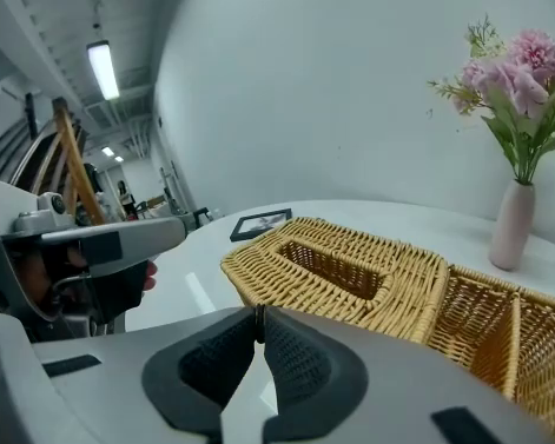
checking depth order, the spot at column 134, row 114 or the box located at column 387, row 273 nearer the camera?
The box located at column 387, row 273
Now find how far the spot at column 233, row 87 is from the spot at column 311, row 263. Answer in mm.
908 millimeters
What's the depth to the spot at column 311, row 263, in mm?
197 millimeters
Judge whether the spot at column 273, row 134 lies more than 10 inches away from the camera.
Yes
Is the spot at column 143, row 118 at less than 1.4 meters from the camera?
No
